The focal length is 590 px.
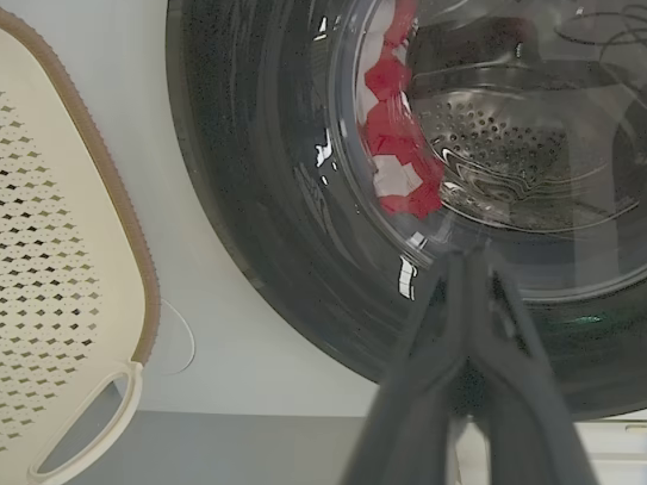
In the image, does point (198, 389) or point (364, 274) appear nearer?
point (364, 274)

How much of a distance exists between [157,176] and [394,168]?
17.6cm

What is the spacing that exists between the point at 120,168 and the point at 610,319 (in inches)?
14.86

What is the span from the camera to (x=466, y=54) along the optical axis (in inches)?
15.83

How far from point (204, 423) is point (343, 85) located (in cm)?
53.1

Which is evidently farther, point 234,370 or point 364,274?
point 234,370

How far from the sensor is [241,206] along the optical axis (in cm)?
41.0

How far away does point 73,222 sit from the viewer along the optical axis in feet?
1.60

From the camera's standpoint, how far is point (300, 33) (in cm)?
36.7

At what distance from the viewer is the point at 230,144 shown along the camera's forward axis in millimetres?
392

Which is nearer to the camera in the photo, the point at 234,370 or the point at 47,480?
the point at 47,480

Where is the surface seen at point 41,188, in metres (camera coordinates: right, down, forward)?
(-0.197, -0.041, 0.478)

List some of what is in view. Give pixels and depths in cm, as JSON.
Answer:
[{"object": "door", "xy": [257, 43], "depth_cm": 36.0}, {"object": "clothes", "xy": [397, 126], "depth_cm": 43.7}]

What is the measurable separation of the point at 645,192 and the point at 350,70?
0.743 ft

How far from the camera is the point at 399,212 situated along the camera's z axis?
0.44 meters

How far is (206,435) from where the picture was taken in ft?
2.66

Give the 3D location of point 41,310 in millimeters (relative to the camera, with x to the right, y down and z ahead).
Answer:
(-209, 49, 522)

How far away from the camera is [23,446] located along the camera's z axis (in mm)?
442
